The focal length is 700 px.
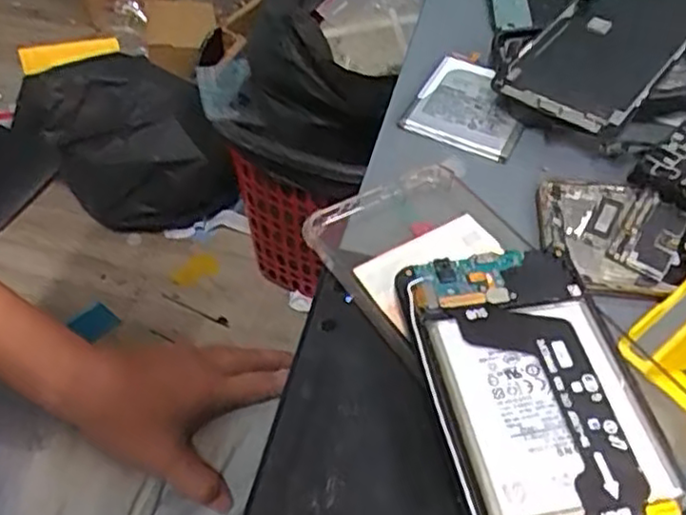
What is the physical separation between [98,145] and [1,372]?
792 mm

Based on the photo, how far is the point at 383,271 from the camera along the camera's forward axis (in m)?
0.293

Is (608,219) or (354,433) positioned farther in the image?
(608,219)

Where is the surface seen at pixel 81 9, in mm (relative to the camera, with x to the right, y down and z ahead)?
(-626, -594, 1682)

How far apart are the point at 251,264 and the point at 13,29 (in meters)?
0.969

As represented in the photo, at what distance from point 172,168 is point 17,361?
28.79 inches

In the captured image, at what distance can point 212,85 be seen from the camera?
0.968 meters

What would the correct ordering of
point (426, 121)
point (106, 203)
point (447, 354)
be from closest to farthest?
point (447, 354), point (426, 121), point (106, 203)

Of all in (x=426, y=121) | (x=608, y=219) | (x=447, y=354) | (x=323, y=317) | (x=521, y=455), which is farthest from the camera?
(x=426, y=121)

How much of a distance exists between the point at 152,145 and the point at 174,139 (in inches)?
1.49

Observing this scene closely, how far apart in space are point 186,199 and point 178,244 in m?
0.125

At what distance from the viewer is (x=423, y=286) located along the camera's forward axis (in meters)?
0.271

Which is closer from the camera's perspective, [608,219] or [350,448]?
[350,448]

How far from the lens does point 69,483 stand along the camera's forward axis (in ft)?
1.591

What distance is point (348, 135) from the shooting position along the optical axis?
854 mm

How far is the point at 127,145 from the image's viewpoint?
1182mm

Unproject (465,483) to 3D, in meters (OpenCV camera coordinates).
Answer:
(0.039, 0.071, 0.222)

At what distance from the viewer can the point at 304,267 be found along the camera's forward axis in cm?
110.8

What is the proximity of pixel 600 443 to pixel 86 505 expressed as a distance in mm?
378

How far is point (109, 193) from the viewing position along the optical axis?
1.231 metres

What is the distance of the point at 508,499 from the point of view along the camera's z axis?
21.8 centimetres

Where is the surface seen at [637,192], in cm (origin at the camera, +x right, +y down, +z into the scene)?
(14.6, -3.2, 34.8)
